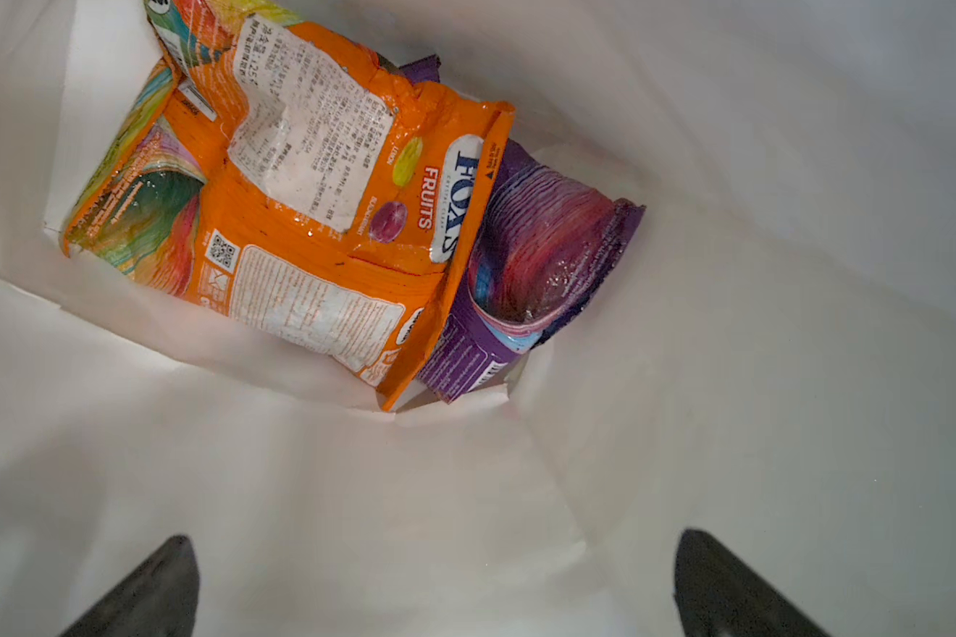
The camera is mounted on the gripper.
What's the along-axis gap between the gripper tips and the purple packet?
120 mm

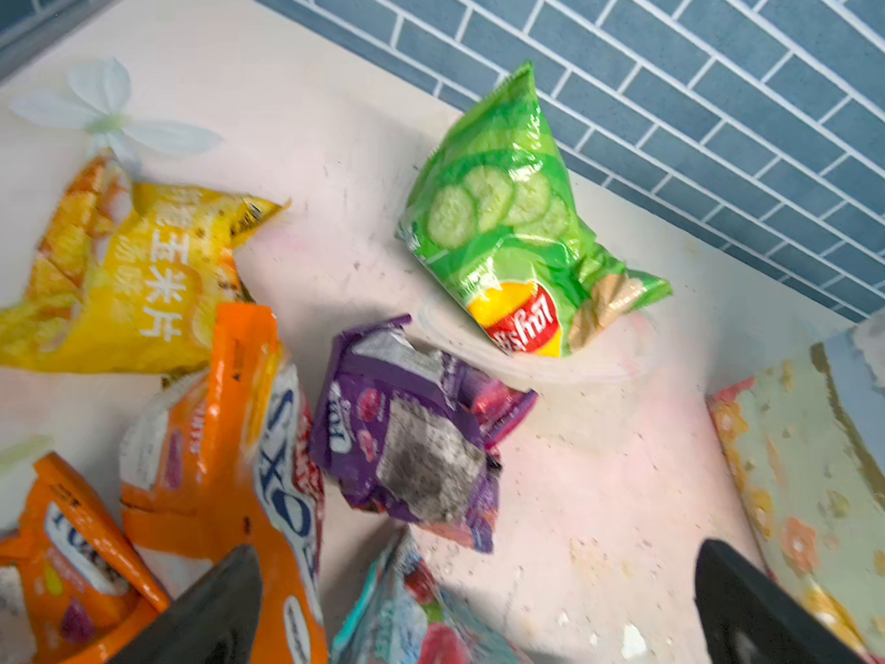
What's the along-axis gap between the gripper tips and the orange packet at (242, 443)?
44 mm

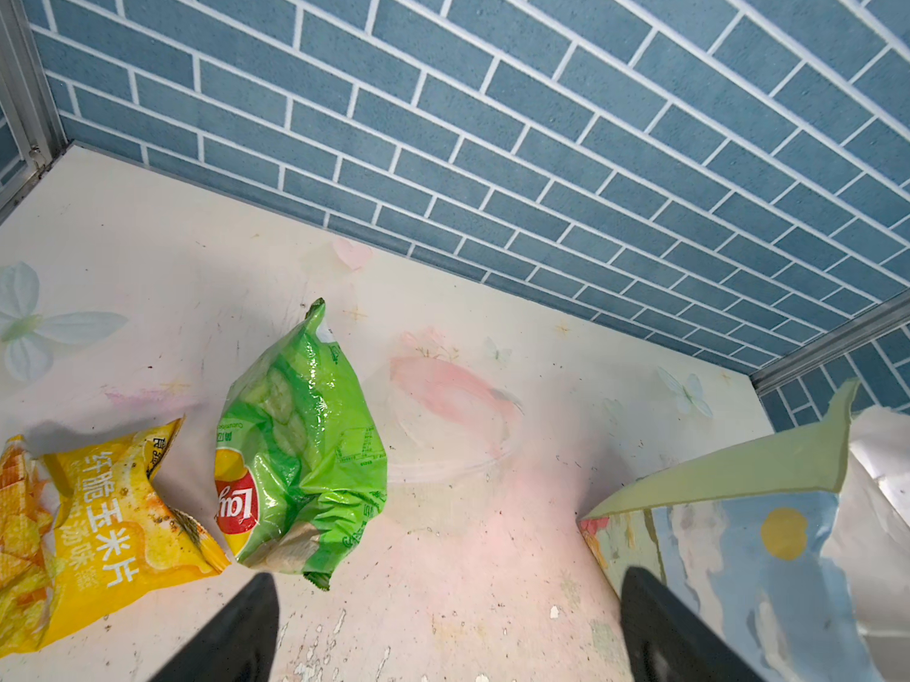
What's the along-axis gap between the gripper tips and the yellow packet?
112 mm

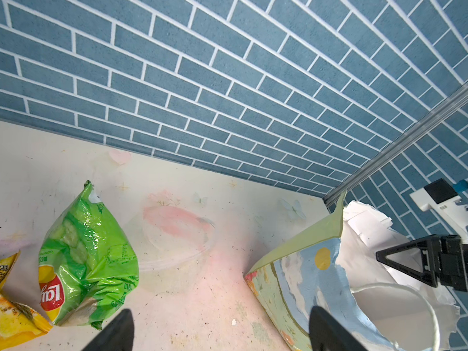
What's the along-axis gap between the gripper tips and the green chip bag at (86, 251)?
142 mm

